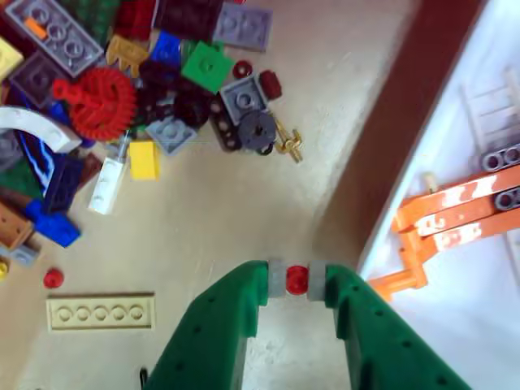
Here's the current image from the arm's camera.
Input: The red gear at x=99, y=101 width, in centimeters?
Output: That'd be about 3.2 cm.
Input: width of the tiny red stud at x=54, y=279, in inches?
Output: 0.4 in wide.
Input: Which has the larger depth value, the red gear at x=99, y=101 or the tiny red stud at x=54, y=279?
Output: The tiny red stud is farther.
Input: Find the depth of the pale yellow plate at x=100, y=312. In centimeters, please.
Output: Looks like 15.3 cm.
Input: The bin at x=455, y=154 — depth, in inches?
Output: 5.2 in, roughly.
